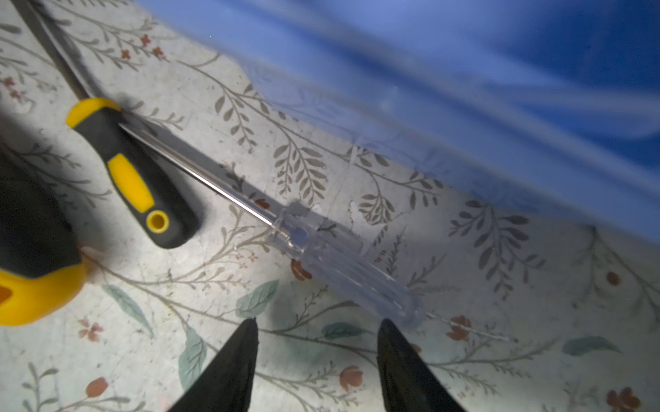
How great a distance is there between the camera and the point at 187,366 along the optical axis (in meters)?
0.108

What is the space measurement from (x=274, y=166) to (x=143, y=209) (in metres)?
0.052

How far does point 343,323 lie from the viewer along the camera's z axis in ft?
0.357

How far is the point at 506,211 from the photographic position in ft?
0.357

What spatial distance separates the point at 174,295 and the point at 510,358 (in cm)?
16.4

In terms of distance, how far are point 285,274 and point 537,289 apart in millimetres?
123

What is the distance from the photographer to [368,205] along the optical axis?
10.6cm

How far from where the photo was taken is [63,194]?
3.93 inches

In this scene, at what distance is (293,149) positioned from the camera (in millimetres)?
102

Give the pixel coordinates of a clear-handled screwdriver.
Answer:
(339, 263)

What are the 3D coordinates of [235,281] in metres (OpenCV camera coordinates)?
(-0.038, 0.034, 0.106)

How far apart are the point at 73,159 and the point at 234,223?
73 millimetres

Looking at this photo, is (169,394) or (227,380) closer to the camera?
(227,380)

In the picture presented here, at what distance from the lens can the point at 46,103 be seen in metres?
0.097

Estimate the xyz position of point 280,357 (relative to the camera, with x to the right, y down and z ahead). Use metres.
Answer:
(-0.018, 0.069, 0.109)

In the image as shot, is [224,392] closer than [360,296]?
Yes

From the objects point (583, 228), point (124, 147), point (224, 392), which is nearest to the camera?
point (224, 392)

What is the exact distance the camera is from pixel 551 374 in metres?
0.116
